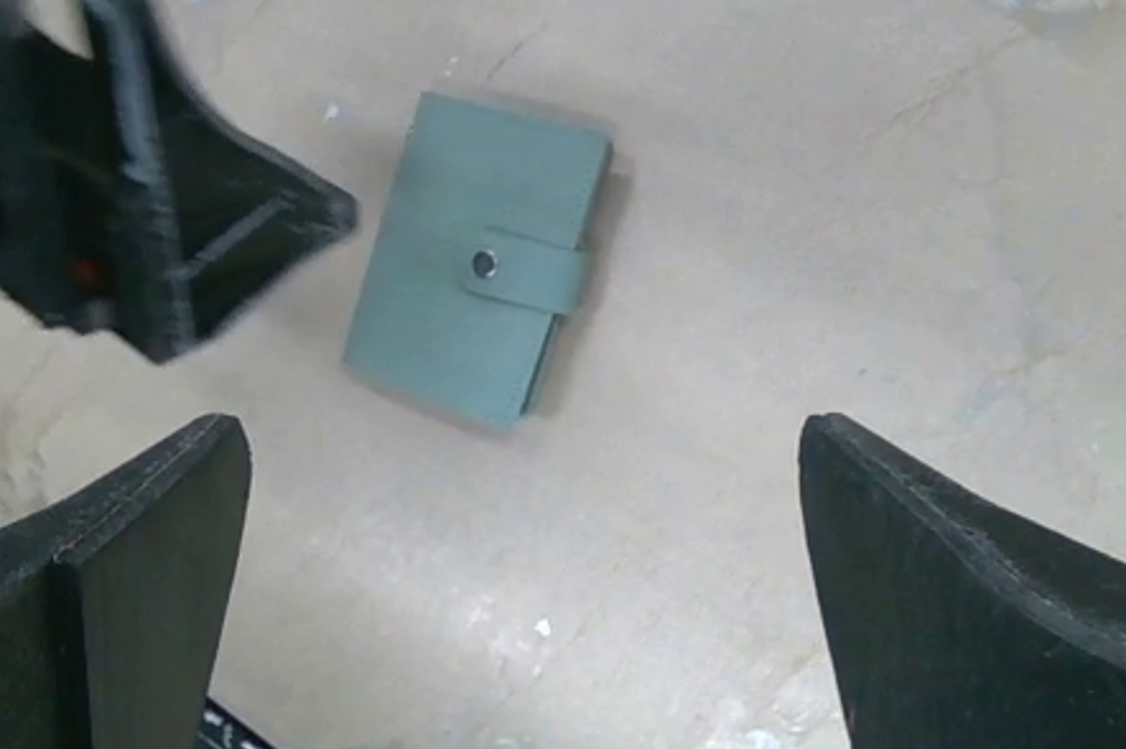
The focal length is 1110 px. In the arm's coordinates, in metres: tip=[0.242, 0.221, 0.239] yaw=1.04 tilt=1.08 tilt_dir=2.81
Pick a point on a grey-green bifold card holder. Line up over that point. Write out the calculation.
Grey-green bifold card holder: pixel (477, 261)
Going straight down, the gripper lands at: (776, 467)
Error right in the picture ≈ -0.098 m
Error up in the picture ≈ 0.071 m
Picture right, in the arm's axes = (cos(yaw), sin(yaw)) = (cos(1.04), sin(1.04)) = (0.506, 0.862)
Picture up, in the arm's axes = (-sin(yaw), cos(yaw)) = (-0.862, 0.506)
Move = error right · picture right + error up · picture up = -0.098 · (0.506, 0.862) + 0.071 · (-0.862, 0.506) = (-0.111, -0.049) m
New position = tip + move = (0.242, 0.221) + (-0.111, -0.049) = (0.131, 0.172) m
Distance to move = √((-0.111)² + (-0.049)²) = 0.121 m
Lined up already (within 0.02 m)? 0.121 ≥ 0.02, so no
